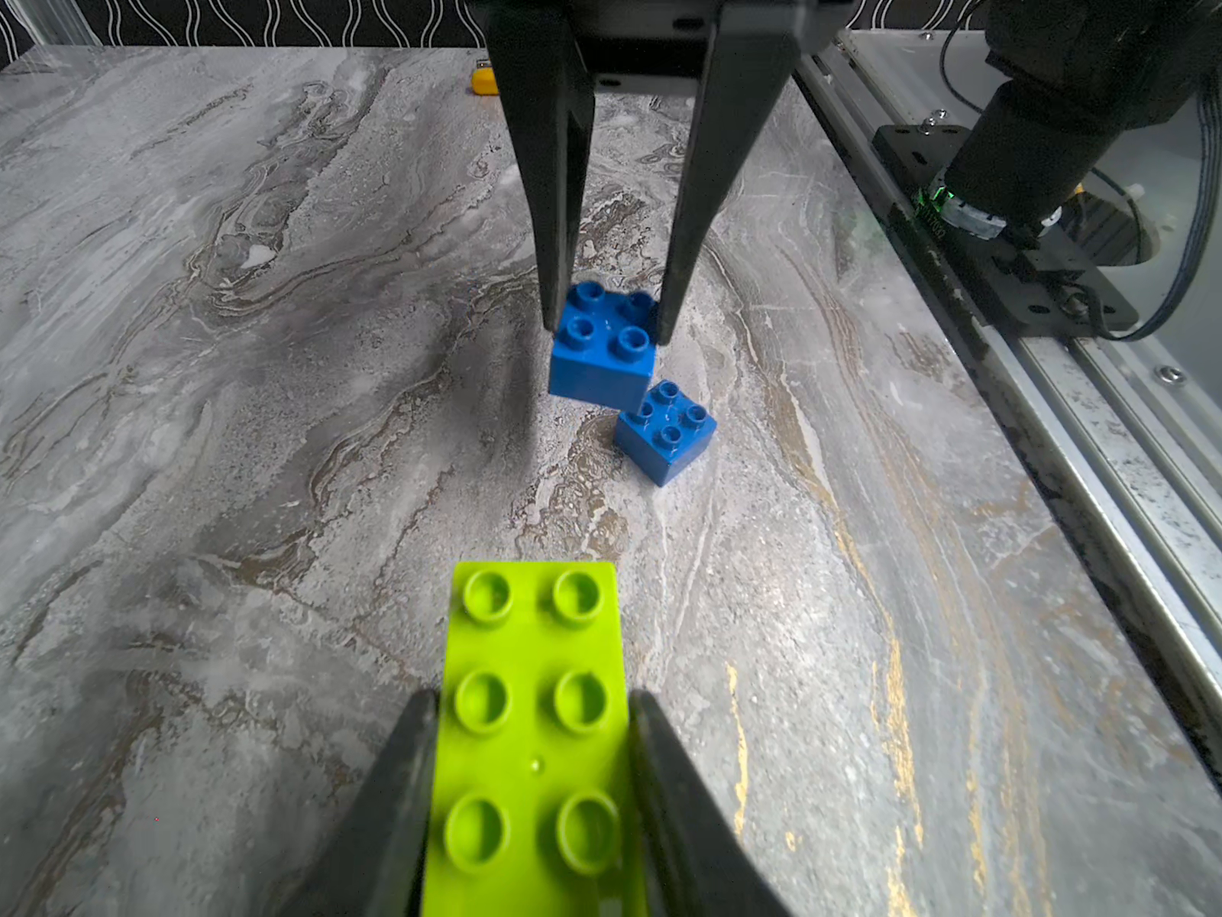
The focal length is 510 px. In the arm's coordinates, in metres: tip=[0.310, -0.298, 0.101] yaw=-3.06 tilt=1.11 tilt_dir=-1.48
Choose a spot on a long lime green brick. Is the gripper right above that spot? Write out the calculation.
Long lime green brick: pixel (531, 829)
Where the gripper would land: (539, 723)
Offset right in the image ≈ 0.000 m
Offset up in the image ≈ -0.015 m
Image right, in the arm's axes = (cos(yaw), sin(yaw)) = (cos(-3.06), sin(-3.06)) = (-0.997, -0.082)
Image up, in the arm's axes = (-sin(yaw), cos(yaw)) = (0.082, -0.997)
Move = offset right * image right + offset up * image up = 0.000 * (-0.997, -0.082) + (-0.015) * (0.082, -0.997) = (-0.001, 0.015) m
Target = tip + move = (0.310, -0.298) + (-0.001, 0.015) = (0.309, -0.283) m
Distance to move = sqrt((-0.001)^2 + 0.015^2) = 0.015 m
Lined up (within 0.02 m)? 0.015 < 0.02, so yes
